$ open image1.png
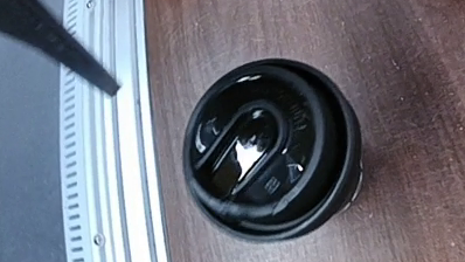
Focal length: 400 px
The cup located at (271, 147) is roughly 3 inches across.
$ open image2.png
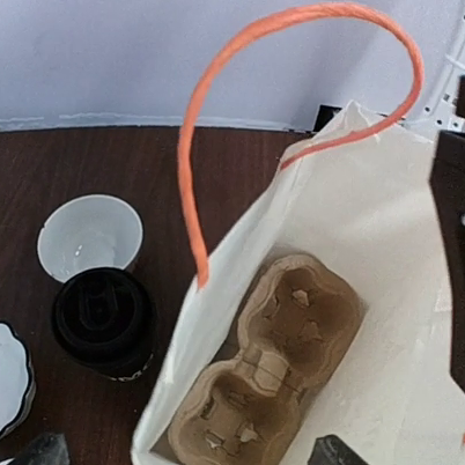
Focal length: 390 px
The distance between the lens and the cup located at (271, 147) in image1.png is 7 inches.
